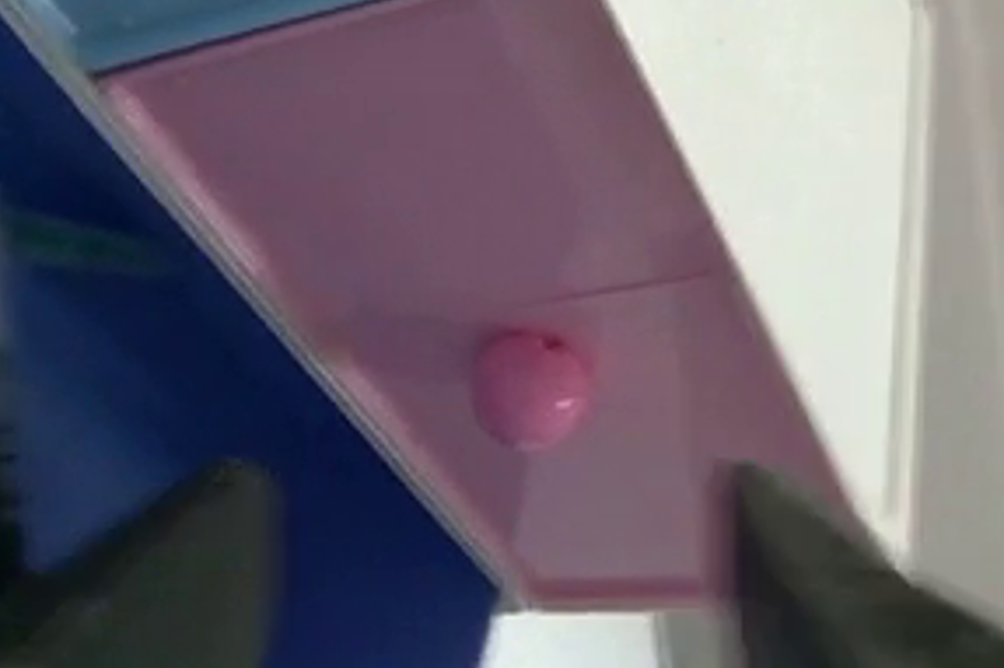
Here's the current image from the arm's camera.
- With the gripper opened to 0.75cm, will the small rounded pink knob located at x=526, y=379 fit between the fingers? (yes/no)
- No
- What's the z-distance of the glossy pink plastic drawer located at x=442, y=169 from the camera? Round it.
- 19cm
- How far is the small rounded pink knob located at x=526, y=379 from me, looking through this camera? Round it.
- 22cm
